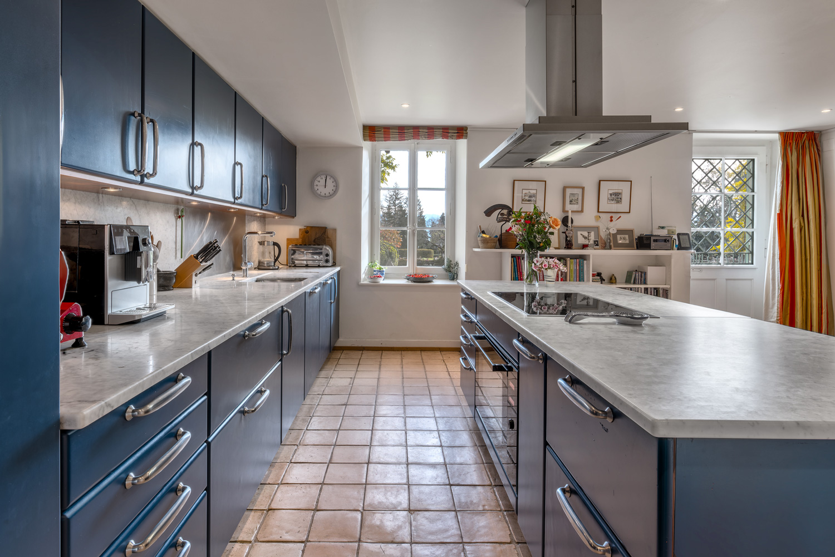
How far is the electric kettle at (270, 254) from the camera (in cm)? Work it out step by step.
Opposite edges: (269, 240), (269, 269)
Physical size ≈ 29.0 cm
Size in pixels = 269 - 240 = 29 px
Focal length ≈ 450 px
Distance = focal length × physical size / size in pixels = 450 × 29.0 / 29 = 450.0 cm
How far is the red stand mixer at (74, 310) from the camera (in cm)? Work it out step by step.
Opposite edges: (61, 250), (60, 342)
Physical size ≈ 23.2 cm
Size in pixels = √((61 - 60)² + (342 - 250)²) = 92 px
Distance = focal length × physical size / size in pixels = 450 × 23.2 / 92 = 113.5 cm
